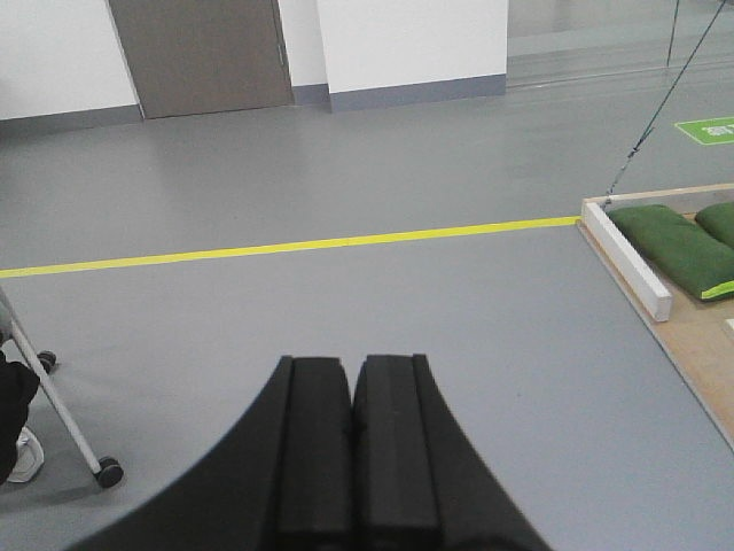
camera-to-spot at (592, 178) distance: 2.12m
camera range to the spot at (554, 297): 1.54m
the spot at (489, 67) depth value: 3.01m
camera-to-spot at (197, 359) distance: 1.51m
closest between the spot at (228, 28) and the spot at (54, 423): the spot at (54, 423)
